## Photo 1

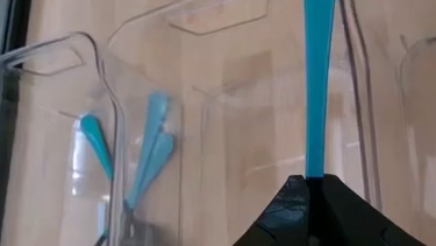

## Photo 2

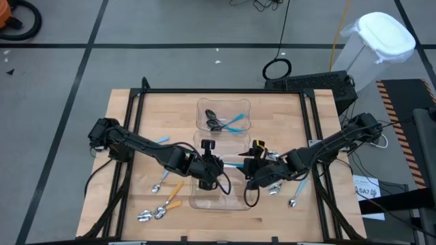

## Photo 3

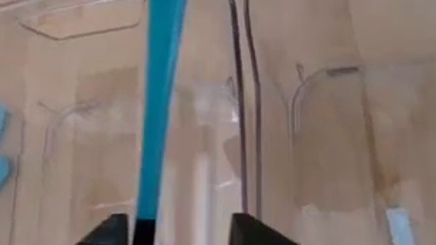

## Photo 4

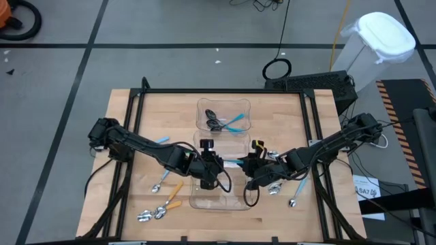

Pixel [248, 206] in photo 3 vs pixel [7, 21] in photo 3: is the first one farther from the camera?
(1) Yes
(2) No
(2) No
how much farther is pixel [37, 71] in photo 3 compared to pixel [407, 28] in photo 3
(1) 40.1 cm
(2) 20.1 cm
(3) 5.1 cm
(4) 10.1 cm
(3) 5.1 cm
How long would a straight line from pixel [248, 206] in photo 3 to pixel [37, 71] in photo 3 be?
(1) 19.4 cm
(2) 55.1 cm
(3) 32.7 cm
(1) 19.4 cm
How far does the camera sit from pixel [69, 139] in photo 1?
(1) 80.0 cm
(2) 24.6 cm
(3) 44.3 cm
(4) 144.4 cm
(3) 44.3 cm
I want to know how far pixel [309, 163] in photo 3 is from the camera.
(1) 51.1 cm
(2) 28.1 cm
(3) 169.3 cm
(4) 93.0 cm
(2) 28.1 cm
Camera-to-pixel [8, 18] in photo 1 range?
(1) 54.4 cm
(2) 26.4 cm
(1) 54.4 cm
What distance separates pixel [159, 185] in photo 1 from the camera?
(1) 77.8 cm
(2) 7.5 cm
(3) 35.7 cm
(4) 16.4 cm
(3) 35.7 cm
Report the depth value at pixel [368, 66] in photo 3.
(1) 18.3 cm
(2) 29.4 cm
(2) 29.4 cm
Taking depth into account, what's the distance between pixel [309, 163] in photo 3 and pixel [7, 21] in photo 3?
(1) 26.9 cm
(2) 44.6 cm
(1) 26.9 cm
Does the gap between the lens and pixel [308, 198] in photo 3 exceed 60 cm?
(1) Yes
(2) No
(2) No
